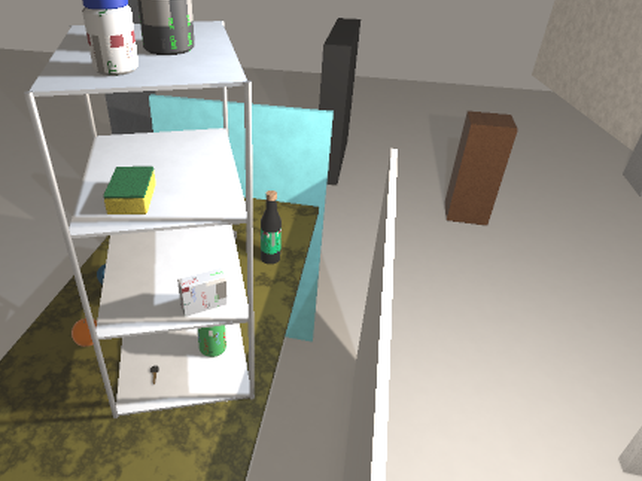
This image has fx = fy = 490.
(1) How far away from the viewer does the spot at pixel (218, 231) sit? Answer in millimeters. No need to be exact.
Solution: About 1183mm.
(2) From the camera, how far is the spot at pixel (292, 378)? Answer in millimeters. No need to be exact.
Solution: About 2120mm.
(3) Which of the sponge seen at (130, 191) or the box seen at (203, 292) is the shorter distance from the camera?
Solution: The sponge.
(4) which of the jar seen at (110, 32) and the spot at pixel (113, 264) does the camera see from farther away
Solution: The spot at pixel (113, 264).
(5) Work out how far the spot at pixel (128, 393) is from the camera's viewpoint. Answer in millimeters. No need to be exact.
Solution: About 1061mm.
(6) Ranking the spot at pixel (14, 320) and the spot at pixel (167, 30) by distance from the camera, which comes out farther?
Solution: The spot at pixel (14, 320).
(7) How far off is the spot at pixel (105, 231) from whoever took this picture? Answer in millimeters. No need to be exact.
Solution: About 761mm.
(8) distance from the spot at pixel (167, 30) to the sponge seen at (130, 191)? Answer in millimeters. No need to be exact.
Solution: About 264mm.
